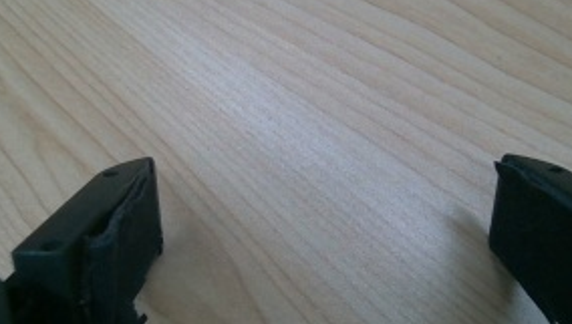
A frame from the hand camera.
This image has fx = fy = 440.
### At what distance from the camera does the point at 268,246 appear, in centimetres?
10.4 cm

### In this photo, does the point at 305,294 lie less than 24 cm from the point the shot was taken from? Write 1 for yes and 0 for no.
1

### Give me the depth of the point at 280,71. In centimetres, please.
12.8 cm

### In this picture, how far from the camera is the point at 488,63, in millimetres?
130 mm

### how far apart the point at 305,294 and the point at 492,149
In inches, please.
2.5 in

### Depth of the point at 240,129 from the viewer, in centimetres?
11.9 cm

